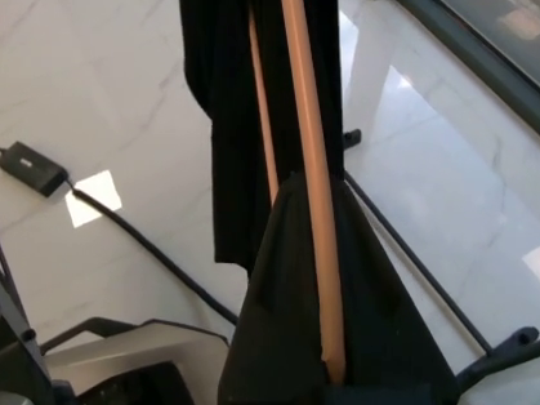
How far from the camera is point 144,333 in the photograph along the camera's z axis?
0.820 m

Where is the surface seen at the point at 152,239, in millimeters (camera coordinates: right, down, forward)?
(-307, 97, 1106)

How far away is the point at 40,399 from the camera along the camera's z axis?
1.194 feet

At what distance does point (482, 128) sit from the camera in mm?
1324

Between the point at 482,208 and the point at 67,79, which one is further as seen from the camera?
the point at 67,79

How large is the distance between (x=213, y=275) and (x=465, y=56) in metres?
1.167

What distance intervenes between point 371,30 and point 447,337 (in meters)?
1.148

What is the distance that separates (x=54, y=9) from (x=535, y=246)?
1.844 meters

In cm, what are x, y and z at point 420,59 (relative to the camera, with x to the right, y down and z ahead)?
(54.9, -51.7, 149.3)

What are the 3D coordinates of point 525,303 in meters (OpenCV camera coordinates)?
(0.657, 0.260, 1.054)

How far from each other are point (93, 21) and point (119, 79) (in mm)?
348

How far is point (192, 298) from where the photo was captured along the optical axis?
104.0cm

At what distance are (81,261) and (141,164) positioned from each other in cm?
31.6

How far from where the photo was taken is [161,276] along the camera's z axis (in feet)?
3.521

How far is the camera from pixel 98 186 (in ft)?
3.906

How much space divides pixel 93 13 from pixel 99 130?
0.590m

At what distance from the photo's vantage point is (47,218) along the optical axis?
3.816 ft

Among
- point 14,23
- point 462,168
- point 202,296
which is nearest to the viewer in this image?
point 202,296

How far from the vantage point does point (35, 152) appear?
120.5cm

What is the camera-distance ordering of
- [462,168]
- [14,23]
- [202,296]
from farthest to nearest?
[14,23], [462,168], [202,296]

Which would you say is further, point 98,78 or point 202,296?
point 98,78

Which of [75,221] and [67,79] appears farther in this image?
[67,79]

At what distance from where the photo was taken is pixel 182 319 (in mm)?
1018
